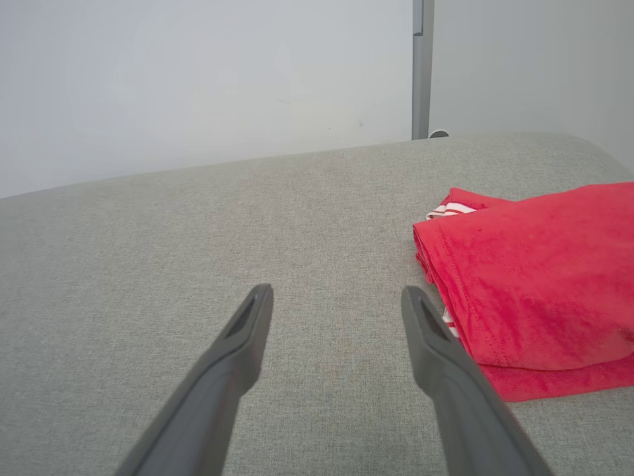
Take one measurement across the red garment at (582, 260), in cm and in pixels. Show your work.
Physical size ≈ 14.6 cm
Edges: (575, 189), (595, 390)
Size in the image = sqrt((595 - 575)^2 + (390 - 189)^2) = 202 px
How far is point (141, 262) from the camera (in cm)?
33.4
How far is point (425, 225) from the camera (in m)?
0.269
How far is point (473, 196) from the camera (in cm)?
31.2
